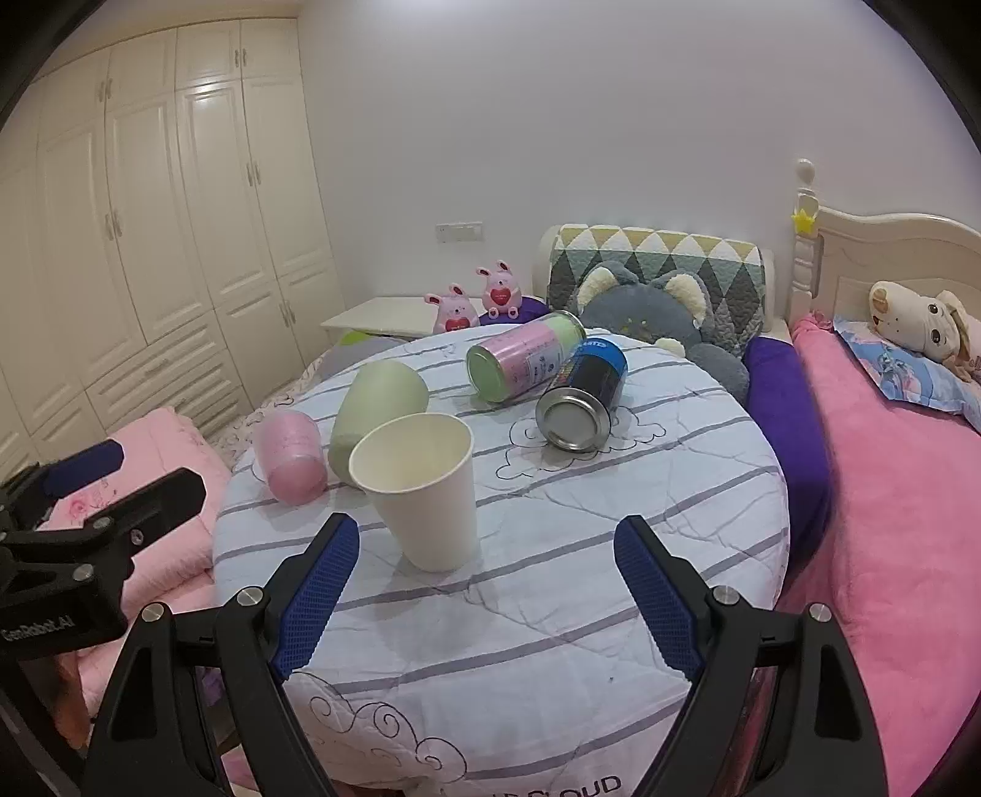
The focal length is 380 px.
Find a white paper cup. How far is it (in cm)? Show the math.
Position in the image: (414, 466)
Endpoints: (409, 415), (416, 566)
Size in the image = sqrt((416 - 409)**2 + (566 - 415)**2) = 151 px
Physical size ~ 9.7 cm
Distance = focal length * physical size / size in the image = 380 * 9.7 / 151 = 24.4 cm
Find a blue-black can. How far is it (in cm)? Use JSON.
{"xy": [574, 413], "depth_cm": 29.3}
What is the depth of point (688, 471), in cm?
27.2
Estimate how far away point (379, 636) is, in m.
0.193
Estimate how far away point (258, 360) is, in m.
1.724
